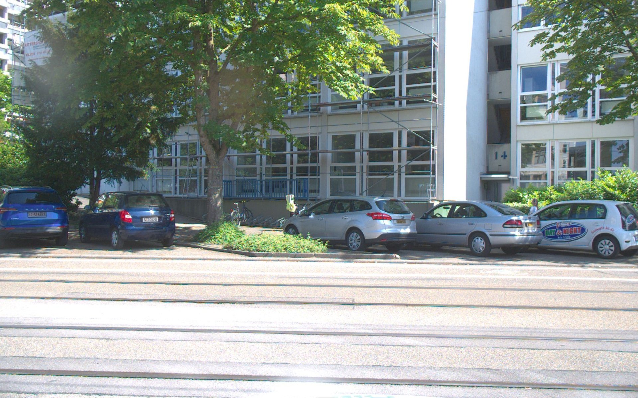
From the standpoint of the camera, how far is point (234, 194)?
90.1 ft

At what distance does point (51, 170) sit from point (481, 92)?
67.4 feet

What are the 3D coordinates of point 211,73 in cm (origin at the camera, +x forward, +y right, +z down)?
(1608, -338, -350)

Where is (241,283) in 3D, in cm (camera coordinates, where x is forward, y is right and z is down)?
(889, -137, 139)

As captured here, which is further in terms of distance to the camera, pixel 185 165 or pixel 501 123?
pixel 501 123

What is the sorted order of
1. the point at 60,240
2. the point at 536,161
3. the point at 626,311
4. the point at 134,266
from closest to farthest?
1. the point at 626,311
2. the point at 134,266
3. the point at 60,240
4. the point at 536,161

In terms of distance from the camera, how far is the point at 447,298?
25.0ft

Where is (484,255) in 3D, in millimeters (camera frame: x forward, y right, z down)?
(13898, 4147, 1483)

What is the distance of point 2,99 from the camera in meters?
47.6

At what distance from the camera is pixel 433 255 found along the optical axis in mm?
13815

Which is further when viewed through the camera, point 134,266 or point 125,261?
point 125,261

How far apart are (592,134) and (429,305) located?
22.3 meters

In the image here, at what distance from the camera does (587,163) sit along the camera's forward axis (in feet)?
85.0

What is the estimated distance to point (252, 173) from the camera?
28.9 metres

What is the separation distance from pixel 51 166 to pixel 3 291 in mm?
12992

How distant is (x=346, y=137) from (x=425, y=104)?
16.5 feet

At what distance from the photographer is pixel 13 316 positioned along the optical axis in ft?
20.8

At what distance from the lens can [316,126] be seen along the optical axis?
25049mm

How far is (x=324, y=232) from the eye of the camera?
15.1m

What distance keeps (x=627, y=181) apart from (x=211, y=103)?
15928mm

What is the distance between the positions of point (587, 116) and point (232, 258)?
20540mm

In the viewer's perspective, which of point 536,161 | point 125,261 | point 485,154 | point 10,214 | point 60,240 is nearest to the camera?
point 125,261

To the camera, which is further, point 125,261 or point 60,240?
point 60,240
